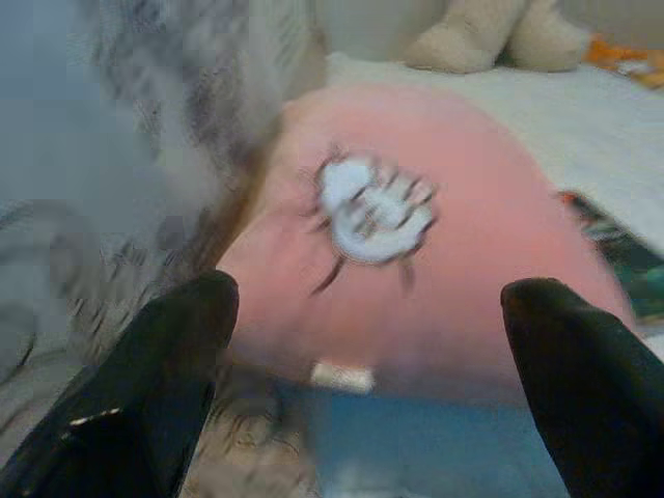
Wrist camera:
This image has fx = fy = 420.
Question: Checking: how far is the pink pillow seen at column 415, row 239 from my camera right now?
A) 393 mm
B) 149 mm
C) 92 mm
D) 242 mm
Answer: D

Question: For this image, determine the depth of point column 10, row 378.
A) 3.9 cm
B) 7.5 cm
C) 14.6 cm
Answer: C

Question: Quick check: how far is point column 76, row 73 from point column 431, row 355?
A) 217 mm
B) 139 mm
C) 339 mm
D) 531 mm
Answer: A

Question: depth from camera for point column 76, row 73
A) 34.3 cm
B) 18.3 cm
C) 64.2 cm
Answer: B

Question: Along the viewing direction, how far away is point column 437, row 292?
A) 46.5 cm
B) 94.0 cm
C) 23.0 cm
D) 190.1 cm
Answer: C

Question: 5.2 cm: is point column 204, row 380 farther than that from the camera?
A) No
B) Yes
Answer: B

